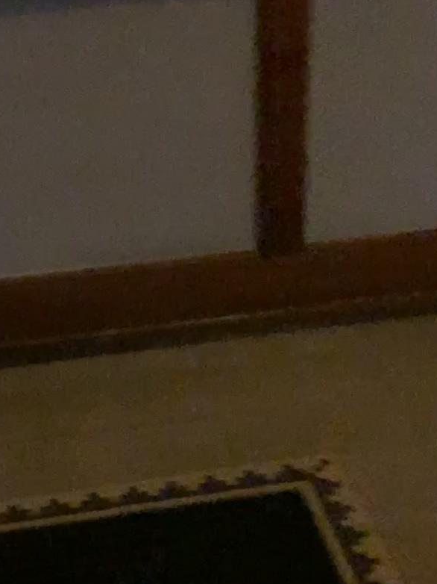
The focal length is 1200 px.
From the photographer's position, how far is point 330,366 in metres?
2.79

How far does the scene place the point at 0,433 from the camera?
2571mm

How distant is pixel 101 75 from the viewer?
2.61m

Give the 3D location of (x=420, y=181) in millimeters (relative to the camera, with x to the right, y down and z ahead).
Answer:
(485, -265, 2886)

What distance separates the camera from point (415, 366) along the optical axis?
279cm

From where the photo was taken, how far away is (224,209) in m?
2.81

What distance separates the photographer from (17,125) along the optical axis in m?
2.62

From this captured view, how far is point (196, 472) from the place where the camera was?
2.43 metres

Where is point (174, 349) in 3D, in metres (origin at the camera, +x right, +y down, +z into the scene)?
(-0.11, 0.14, 2.87)

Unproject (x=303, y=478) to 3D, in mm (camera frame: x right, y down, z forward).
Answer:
(170, 376, 2408)

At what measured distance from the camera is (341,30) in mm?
2670

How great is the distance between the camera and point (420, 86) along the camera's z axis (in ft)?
9.10
